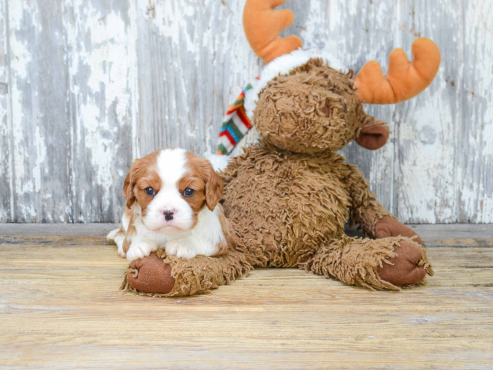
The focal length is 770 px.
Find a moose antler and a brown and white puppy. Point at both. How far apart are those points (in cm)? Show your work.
Moose antler: at (399, 74), depth ≈ 129.5 cm
Brown and white puppy: at (171, 207), depth ≈ 115.7 cm
Difference across the image ≈ 44.2 cm
Depth difference = 129.5 - 115.7 = 13.8 cm
Distance = sqrt(difference across the image^2 + depth difference^2) = sqrt(44.2^2 + 13.8^2) = 46.3 cm
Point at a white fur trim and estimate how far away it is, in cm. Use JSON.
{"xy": [285, 69], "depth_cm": 132.1}
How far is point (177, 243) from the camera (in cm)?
121.5
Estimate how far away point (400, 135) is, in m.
1.510
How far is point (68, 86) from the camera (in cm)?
153.0
